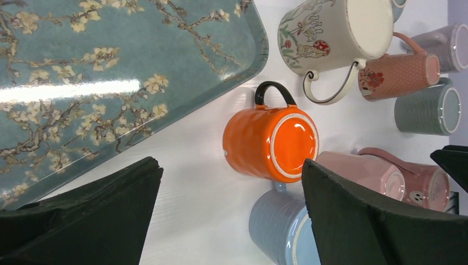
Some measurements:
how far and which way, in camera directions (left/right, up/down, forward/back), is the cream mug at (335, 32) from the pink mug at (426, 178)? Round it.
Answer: left by 18 centimeters, up by 18 centimeters, back by 9 centimeters
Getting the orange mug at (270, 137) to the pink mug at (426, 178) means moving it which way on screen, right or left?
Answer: right
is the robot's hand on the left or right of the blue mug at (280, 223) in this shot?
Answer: left
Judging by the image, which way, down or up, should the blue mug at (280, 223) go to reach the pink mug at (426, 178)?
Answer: up
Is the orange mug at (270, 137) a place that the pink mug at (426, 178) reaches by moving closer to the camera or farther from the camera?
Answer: closer
